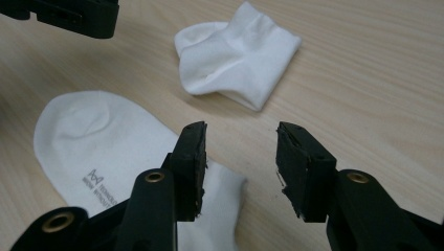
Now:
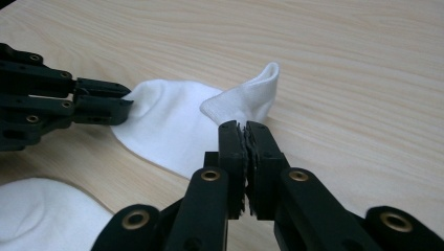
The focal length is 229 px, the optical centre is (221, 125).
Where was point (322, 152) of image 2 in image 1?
[370, 101]
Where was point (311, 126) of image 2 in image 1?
[362, 79]
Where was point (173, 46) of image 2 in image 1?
out of view
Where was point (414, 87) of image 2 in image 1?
out of view
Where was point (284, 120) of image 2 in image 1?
[335, 72]
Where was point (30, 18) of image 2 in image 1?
out of view
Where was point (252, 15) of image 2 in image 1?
out of view
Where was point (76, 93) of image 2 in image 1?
moved
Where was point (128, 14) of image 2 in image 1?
out of view
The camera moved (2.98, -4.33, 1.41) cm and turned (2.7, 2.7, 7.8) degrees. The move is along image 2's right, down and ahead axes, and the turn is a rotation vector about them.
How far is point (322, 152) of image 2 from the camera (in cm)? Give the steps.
In image 1: (370, 101)
Lens distortion: small
With the camera's turn undone = (370, 101) rotated by (-2.7, -2.7, -7.8) degrees = (351, 94)
Shift in y = 94 - 152 = -58 px
Pixels from centre = 94 - 125 = -31 px
Depth = (focal length * move down - pixels from centre * move ahead) / shift = (229 * (-4.33) - (-31) * 1.41) / (-58) = (-991.57 - (-43.71)) / (-58) = -947.86 / (-58) = 16.3 cm
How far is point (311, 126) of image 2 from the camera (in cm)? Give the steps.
In image 1: (362, 79)
Lens distortion: small
With the camera's turn undone = (362, 79) rotated by (-2.7, -2.7, -7.8) degrees = (340, 74)
Shift in y = 74 - 126 = -52 px
Pixels from centre = 74 - 125 = -51 px
Depth = (focal length * move down - pixels from centre * move ahead) / shift = (229 * (-4.33) - (-51) * 1.41) / (-52) = (-991.57 - (-71.91)) / (-52) = -919.66 / (-52) = 17.7 cm
